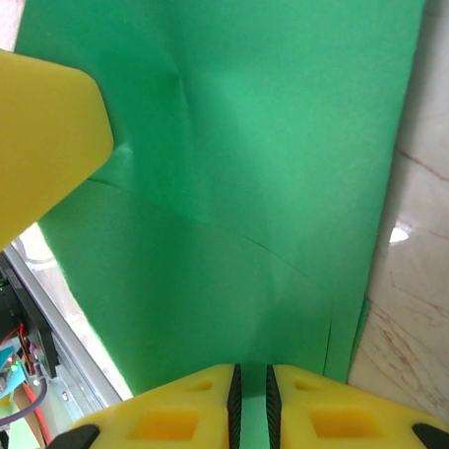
Sideways and up-down adjustment to point the claw at the creased paper near (x=233, y=197)? Give it in cm. No need to be exact.
left: 0 and up: 4

If the end effector travels 2 cm straight along where it's pointed, does it stop short of the creased paper near (x=233, y=197)?
no

